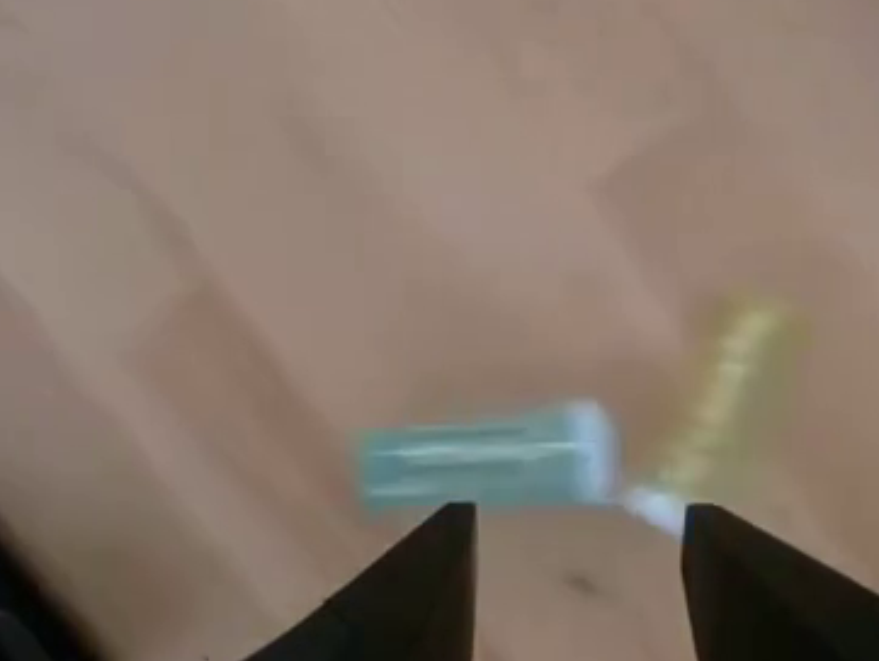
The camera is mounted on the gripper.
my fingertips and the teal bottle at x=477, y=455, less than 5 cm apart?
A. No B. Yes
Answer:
A
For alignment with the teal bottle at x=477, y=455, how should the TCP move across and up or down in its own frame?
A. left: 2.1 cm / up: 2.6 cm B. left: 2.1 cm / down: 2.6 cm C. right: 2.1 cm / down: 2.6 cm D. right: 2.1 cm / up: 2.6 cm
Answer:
B
